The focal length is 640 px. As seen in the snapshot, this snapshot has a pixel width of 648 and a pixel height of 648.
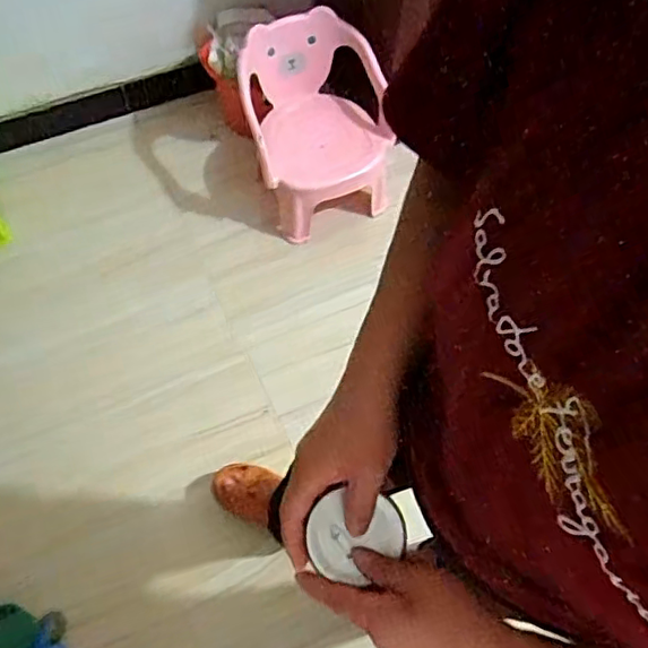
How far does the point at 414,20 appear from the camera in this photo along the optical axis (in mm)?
1535

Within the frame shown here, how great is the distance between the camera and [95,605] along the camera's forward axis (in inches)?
47.77

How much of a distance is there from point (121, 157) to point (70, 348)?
0.596m

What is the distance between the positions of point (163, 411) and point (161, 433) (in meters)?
0.051

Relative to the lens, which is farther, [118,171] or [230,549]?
[118,171]

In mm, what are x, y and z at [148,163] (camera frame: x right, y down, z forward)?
(-483, -440, 1753)

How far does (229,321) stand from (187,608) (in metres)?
0.627

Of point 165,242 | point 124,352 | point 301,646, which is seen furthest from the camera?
point 165,242

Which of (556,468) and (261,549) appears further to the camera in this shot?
(261,549)

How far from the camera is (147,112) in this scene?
6.059 ft

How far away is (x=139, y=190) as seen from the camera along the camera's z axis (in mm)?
1706

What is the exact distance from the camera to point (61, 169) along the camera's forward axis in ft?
5.650

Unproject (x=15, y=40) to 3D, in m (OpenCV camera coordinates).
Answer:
(-0.761, -0.698, 1.563)

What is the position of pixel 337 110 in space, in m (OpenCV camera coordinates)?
(0.032, -0.536, 1.629)

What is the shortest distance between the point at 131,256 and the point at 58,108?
1.721 feet

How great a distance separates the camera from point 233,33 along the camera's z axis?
1.651m

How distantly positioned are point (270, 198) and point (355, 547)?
1.286 meters

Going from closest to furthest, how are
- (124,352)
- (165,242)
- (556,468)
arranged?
(556,468) < (124,352) < (165,242)

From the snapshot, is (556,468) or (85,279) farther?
(85,279)

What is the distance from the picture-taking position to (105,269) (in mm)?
1592

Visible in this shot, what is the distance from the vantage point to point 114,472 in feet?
4.396

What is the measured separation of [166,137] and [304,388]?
2.814 ft

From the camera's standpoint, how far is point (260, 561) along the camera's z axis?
1287mm
